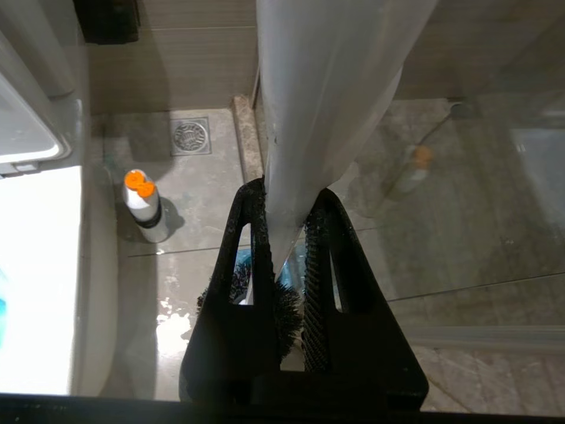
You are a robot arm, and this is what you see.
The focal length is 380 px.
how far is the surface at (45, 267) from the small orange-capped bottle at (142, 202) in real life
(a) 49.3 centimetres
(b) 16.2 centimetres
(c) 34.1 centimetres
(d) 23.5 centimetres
d
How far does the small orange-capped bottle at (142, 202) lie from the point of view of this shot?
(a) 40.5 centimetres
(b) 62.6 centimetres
b
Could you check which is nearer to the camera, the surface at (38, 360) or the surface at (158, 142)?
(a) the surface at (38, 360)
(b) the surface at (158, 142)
a
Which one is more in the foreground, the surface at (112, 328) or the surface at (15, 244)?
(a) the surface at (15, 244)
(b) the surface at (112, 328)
a
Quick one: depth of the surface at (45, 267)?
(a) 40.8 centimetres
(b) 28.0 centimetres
a
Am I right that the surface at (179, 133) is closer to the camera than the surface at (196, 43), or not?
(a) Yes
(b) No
b
